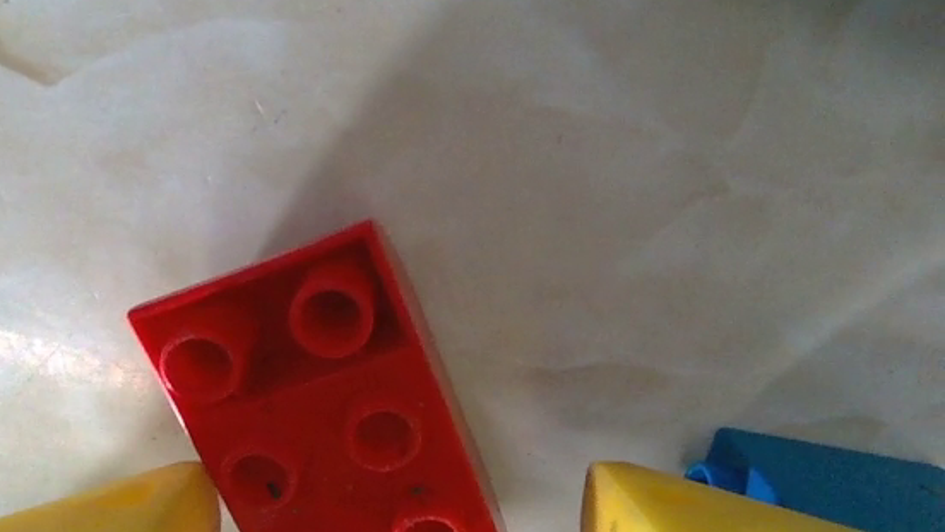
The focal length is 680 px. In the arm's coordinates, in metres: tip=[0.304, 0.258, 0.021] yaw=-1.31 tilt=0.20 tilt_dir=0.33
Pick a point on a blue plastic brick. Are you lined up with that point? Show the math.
Blue plastic brick: at (834, 484)
Going straight down, the gripper lands at: (402, 495)
Gap right in the image ≈ 0.063 m
Gap up in the image ≈ -0.001 m
Image right, in the arm's axes = (cos(yaw), sin(yaw)) = (cos(-1.31), sin(-1.31)) = (0.258, -0.966)
Image up, in the arm's axes = (-sin(yaw), cos(yaw)) = (0.966, 0.258)
Move = gap right · image right + gap up · image up = 0.063 · (0.258, -0.966) + (-0.001) · (0.966, 0.258) = (0.015, -0.061) m
New position = tip + move = (0.304, 0.258) + (0.015, -0.061) = (0.319, 0.197) m
Length of the move = √(0.015² + (-0.061)²) = 0.063 m
Lined up (within 0.02 m)? 0.063 ≥ 0.02, so no
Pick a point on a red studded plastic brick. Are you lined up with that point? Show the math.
Red studded plastic brick: at (339, 440)
Going straight down, the gripper lands at: (402, 495)
Gap right in the image ≈ -0.008 m
Gap up in the image ≈ 0.013 m
Image right, in the arm's axes = (cos(yaw), sin(yaw)) = (cos(-1.31), sin(-1.31)) = (0.258, -0.966)
Image up, in the arm's axes = (-sin(yaw), cos(yaw)) = (0.966, 0.258)
Move = gap right · image right + gap up · image up = -0.008 · (0.258, -0.966) + 0.013 · (0.966, 0.258) = (0.010, 0.011) m
New position = tip + move = (0.304, 0.258) + (0.010, 0.011) = (0.314, 0.269) m
Length of the move = √(0.010² + 0.011²) = 0.015 m
Lined up (within 0.02 m)? 0.015 < 0.02, so yes
